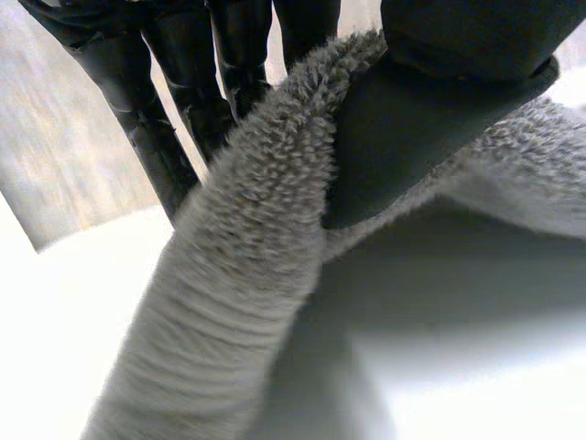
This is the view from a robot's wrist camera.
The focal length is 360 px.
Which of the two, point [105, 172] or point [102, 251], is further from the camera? point [105, 172]
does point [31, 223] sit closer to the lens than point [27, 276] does no
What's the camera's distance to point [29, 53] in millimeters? 537 mm
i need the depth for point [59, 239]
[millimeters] 625 mm
